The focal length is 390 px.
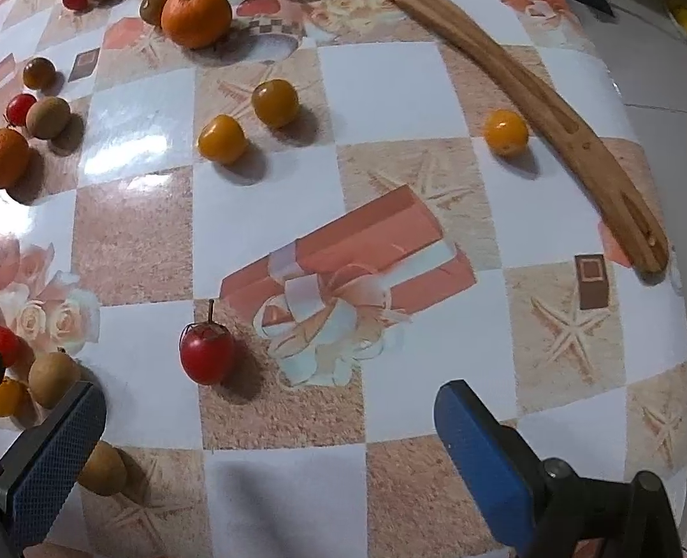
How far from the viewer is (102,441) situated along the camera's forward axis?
0.133 metres

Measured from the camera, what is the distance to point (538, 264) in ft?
0.532

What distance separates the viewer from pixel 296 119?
0.564 ft

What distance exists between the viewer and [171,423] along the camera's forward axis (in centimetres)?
14.4

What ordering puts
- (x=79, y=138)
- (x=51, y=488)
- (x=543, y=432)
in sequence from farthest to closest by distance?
(x=79, y=138), (x=543, y=432), (x=51, y=488)

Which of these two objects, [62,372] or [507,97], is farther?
[507,97]

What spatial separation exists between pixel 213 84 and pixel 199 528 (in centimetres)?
21.3

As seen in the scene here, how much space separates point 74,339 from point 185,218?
0.255ft

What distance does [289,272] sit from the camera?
15.8 centimetres

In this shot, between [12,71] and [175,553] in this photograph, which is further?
[12,71]

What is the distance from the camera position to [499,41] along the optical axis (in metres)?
0.186

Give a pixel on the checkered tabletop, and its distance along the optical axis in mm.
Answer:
(379, 93), 176 mm

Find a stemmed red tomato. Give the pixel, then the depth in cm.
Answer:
[207, 351], 13.1 cm

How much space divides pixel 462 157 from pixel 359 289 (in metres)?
0.079

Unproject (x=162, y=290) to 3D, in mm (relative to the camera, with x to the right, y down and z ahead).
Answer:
(-77, 5, 154)

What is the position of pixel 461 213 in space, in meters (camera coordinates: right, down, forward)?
(0.052, -0.028, 0.165)

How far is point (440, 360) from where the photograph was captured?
0.153 m

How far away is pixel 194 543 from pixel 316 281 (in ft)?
0.419

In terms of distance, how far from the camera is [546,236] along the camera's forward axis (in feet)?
0.540
